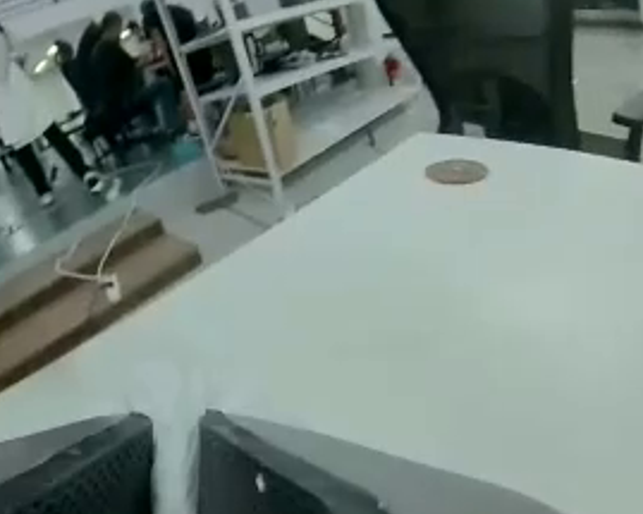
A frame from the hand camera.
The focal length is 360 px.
The point at column 374, row 144 is how far from the camera?
Answer:
Depth: 267 centimeters.
What's the distance from my viewpoint to the point at column 441, row 381?
Answer:
Roughly 18 centimeters.
Is it the case that the point at column 366, row 101 is closer to the camera than the point at column 213, row 123? Yes or no?
Answer:
No.
The point at column 75, row 316 vs the point at column 130, row 206, which is nearer the lens?
Answer:
the point at column 75, row 316
Distance from the point at column 366, row 101 to the point at column 75, row 316?
Answer:
About 282 centimeters apart.
